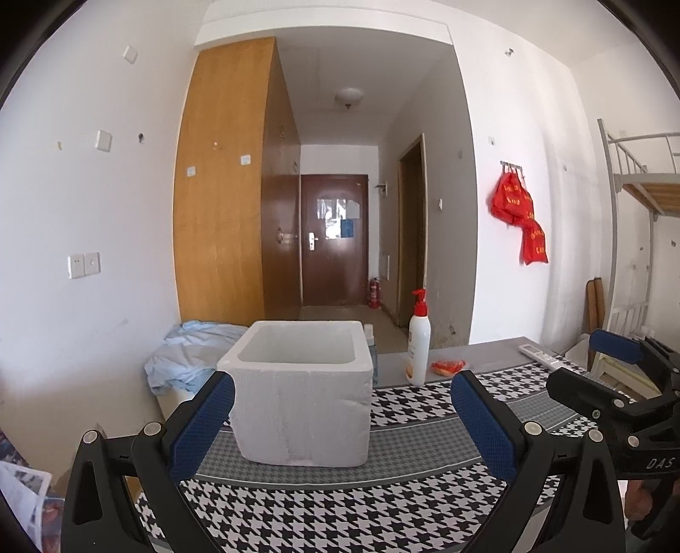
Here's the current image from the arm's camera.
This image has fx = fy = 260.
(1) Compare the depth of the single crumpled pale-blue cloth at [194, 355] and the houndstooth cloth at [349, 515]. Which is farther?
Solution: the single crumpled pale-blue cloth
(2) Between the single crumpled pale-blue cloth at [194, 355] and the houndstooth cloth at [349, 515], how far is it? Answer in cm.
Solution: 117cm
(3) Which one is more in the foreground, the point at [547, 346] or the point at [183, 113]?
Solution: the point at [183, 113]
